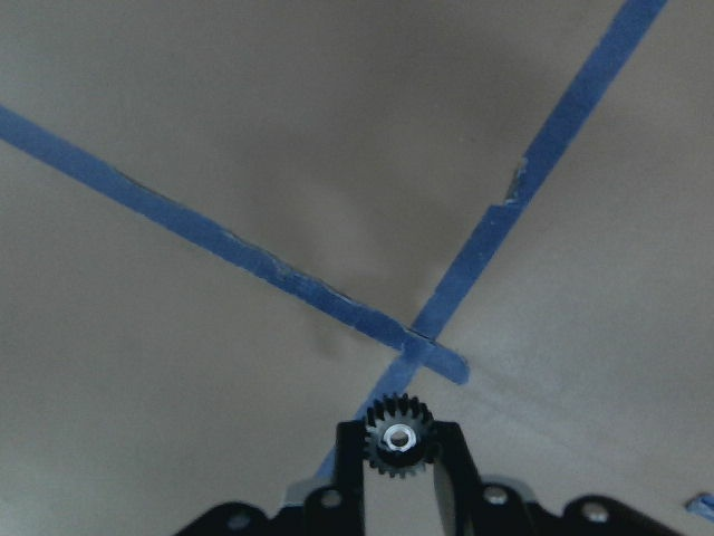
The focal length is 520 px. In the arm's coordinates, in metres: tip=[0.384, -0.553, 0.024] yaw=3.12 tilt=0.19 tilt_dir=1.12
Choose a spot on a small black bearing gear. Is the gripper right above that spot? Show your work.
Small black bearing gear: pixel (397, 421)
Going straight down, the gripper lands at: (397, 454)
Offset right in the image: about 0.001 m
Offset up in the image: about 0.019 m
Image right, in the arm's axes = (cos(yaw), sin(yaw)) = (cos(3.12), sin(3.12)) = (-1.000, 0.022)
Image up, in the arm's axes = (-sin(yaw), cos(yaw)) = (-0.022, -1.000)
Move = offset right * image right + offset up * image up = 0.001 * (-1.000, 0.022) + 0.019 * (-0.022, -1.000) = (-0.001, -0.019) m
Target = tip + move = (0.384, -0.553) + (-0.001, -0.019) = (0.383, -0.572) m
Distance to move = sqrt((-0.001)^2 + (-0.019)^2) = 0.019 m
Lined up (within 0.02 m)? 0.019 < 0.02, so yes
